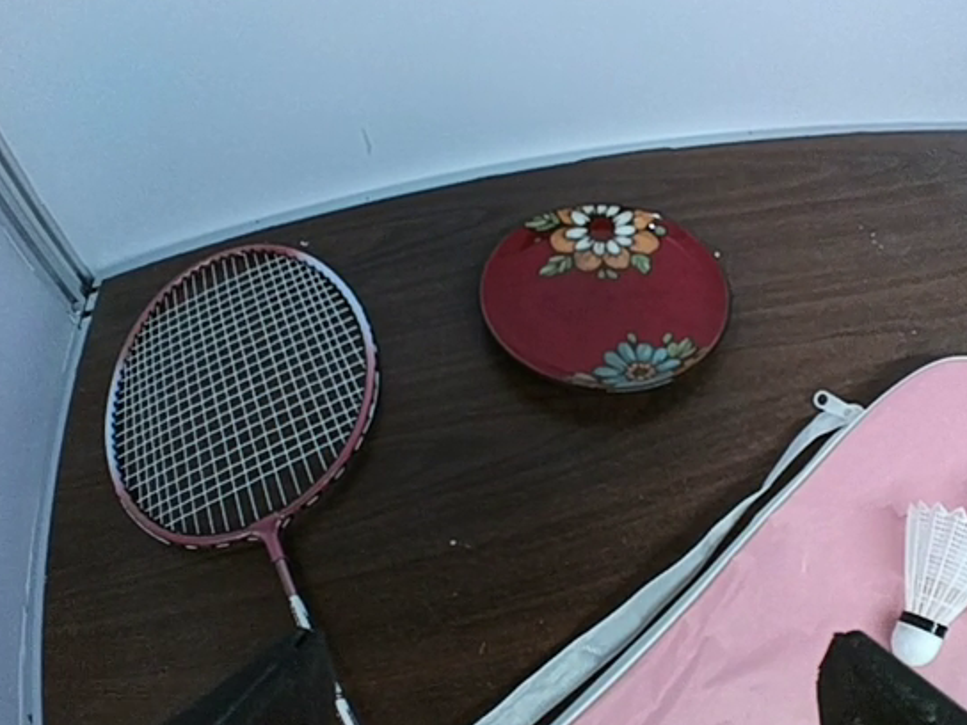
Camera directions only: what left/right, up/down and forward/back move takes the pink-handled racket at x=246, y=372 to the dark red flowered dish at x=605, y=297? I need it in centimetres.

23.0 to the right, 4.8 up and 3.5 forward

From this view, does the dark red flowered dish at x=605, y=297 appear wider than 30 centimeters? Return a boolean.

False

